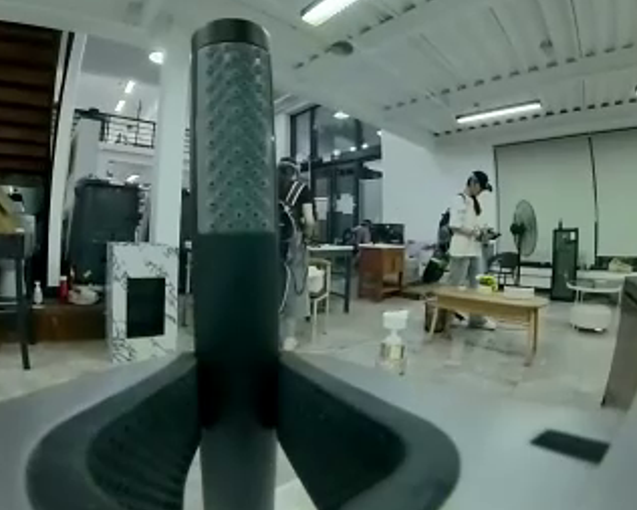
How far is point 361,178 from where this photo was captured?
6.108 meters

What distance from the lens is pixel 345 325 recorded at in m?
3.176

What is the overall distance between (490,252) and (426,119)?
253.9 centimetres

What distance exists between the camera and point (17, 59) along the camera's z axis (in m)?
1.527

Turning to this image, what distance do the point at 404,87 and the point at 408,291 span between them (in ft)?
9.272

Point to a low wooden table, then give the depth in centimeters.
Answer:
[486, 299], 240.1 centimeters

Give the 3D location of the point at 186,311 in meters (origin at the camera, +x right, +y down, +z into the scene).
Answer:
(-1.180, 0.550, 2.613)

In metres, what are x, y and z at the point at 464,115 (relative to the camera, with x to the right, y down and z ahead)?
(2.124, -1.844, 4.003)

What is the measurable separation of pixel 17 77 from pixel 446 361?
4.598 m

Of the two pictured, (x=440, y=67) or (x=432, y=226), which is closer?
(x=440, y=67)

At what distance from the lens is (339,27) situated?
2428 mm

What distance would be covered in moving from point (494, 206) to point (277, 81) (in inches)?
178.81

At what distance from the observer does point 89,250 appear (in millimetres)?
1979

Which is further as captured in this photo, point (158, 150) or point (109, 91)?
point (109, 91)

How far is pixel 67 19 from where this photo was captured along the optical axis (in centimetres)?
138.8

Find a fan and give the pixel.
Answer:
(521, 222)

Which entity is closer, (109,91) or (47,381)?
(47,381)

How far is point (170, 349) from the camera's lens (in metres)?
1.935

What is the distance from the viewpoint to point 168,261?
187.6 centimetres
